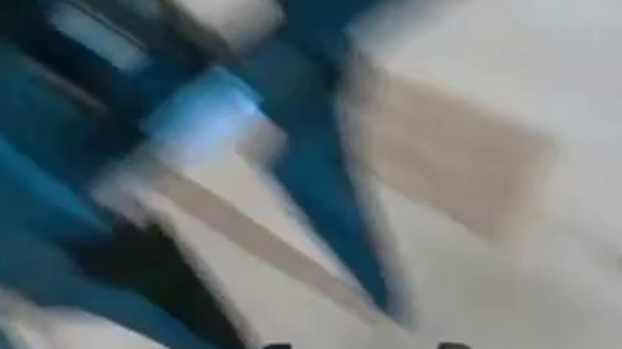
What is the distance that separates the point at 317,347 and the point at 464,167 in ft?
0.326

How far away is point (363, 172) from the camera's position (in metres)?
0.332

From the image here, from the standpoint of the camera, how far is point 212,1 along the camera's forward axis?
0.471 m

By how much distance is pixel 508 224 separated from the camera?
27.6cm

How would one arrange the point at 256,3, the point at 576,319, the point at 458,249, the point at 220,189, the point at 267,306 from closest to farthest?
the point at 576,319 → the point at 458,249 → the point at 267,306 → the point at 220,189 → the point at 256,3

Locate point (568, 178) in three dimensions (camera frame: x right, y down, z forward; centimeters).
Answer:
(9.7, 0.2, 27.1)

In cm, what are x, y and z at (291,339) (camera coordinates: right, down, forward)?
(-0.9, 7.5, 31.4)

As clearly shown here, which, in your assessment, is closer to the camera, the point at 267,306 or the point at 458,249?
the point at 458,249

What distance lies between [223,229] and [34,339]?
158 mm

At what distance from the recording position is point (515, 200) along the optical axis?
28.0 centimetres

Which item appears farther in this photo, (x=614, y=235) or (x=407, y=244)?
(x=407, y=244)

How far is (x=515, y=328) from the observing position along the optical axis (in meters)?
0.256

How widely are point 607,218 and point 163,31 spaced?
0.557ft

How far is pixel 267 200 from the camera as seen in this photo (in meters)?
0.362

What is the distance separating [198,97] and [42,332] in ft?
1.016

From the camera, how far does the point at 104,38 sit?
0.154 m

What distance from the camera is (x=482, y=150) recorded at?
29.9 cm

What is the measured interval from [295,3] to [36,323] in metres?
0.341

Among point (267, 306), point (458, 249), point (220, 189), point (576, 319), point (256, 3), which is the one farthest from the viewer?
point (256, 3)

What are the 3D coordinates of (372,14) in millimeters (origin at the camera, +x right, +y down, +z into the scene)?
(14, -36, 167)

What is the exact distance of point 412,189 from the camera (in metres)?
0.311

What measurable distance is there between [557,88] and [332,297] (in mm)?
127
